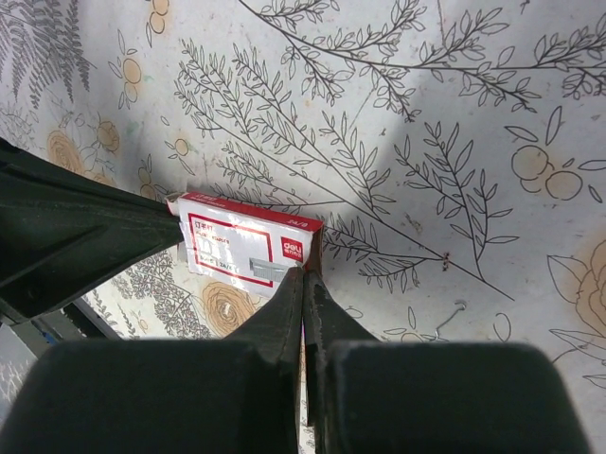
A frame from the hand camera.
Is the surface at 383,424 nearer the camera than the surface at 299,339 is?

yes

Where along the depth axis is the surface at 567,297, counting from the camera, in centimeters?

About 10.8 centimetres.

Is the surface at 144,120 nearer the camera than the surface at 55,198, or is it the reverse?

Going with the surface at 55,198.

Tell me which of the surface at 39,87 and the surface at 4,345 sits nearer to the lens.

It's the surface at 39,87.

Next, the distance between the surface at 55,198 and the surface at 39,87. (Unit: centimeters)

My estimate is 11.5 centimetres.

